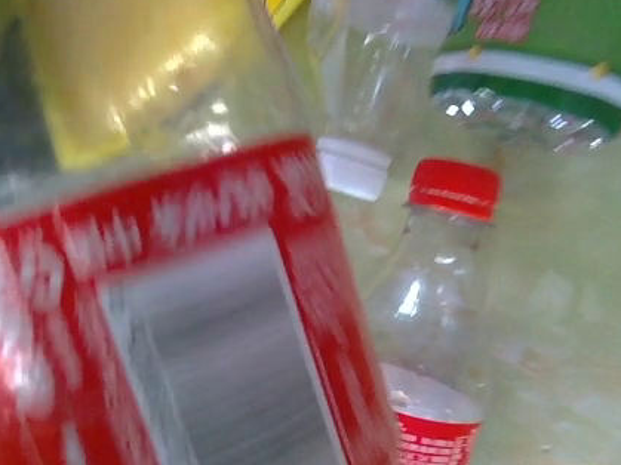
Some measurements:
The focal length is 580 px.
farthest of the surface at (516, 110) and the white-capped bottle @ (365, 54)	white-capped bottle @ (365, 54)
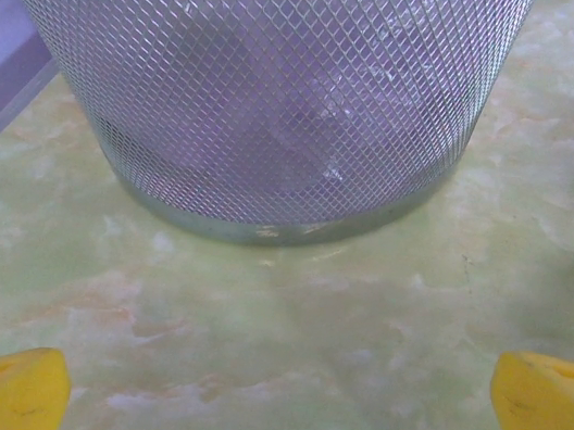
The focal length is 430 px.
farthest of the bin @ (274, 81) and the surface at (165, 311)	surface at (165, 311)
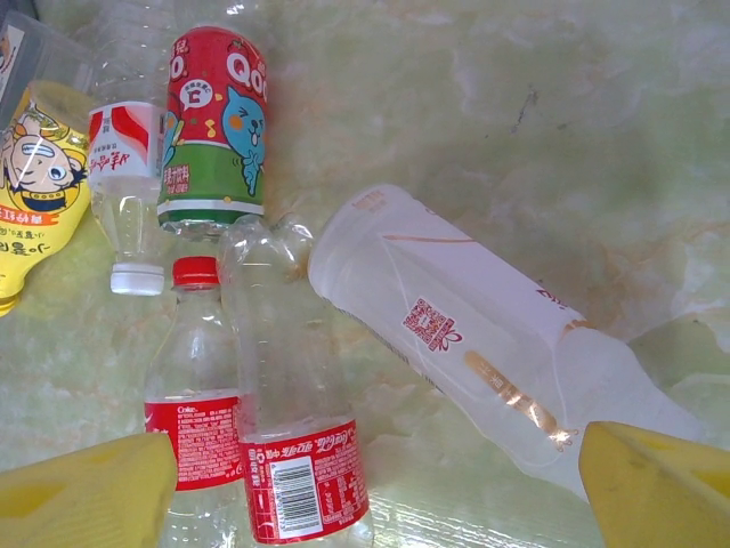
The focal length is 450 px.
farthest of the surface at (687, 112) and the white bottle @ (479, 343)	surface at (687, 112)
